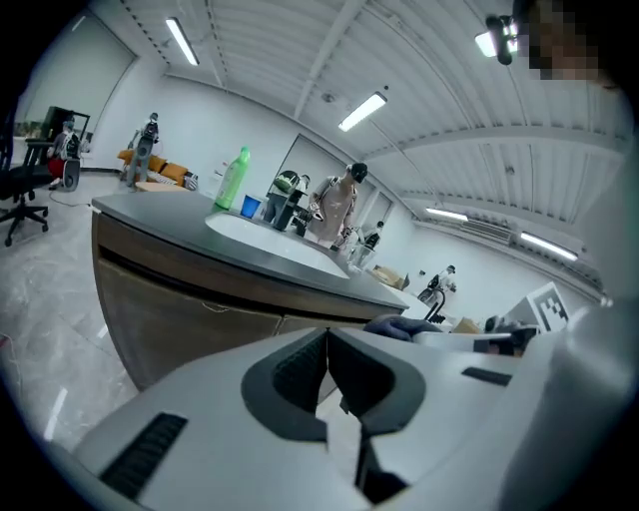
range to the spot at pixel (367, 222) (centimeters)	429
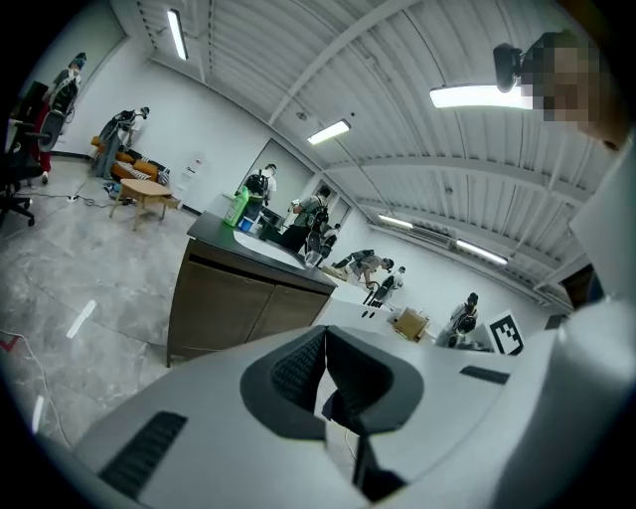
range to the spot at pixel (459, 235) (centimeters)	302
